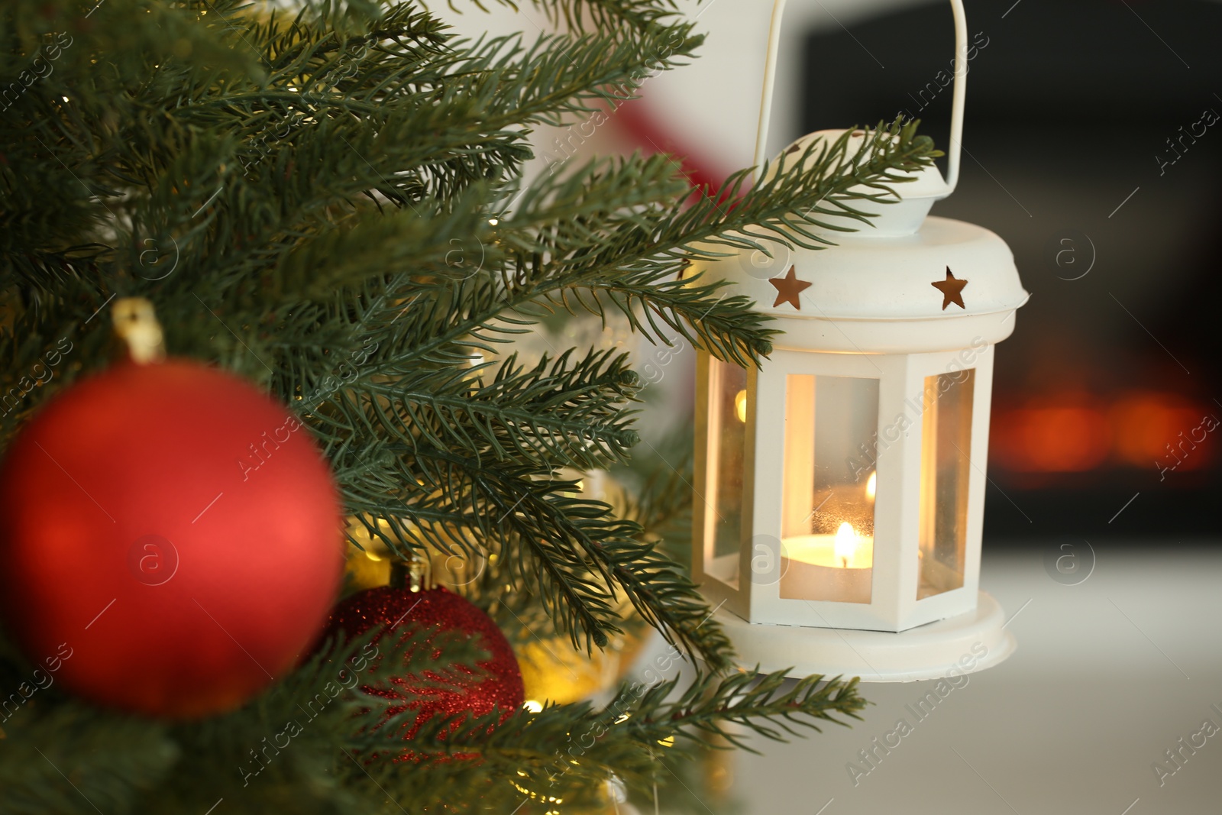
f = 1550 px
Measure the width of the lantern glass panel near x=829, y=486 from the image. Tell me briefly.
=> The real width of the lantern glass panel near x=829, y=486 is roughly 2.9cm.
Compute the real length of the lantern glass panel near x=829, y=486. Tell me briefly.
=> Taking its longest dimension, the lantern glass panel near x=829, y=486 measures about 6.8cm.
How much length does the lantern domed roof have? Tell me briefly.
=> The longest measurement of the lantern domed roof is around 9.5cm.
